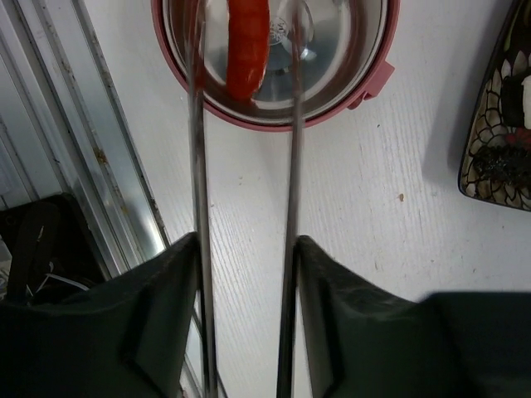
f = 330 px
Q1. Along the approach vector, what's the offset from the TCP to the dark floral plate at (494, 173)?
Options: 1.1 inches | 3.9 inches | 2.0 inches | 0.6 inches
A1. 3.9 inches

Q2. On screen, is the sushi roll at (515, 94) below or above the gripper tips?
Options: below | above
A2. above

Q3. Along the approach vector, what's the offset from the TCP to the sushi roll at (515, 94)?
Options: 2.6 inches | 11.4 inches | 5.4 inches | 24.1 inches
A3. 5.4 inches

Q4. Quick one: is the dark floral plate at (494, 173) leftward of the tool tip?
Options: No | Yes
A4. No

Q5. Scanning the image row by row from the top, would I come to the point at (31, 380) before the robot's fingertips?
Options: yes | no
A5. no

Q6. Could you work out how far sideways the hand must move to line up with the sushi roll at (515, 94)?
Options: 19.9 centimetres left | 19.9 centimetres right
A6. 19.9 centimetres right

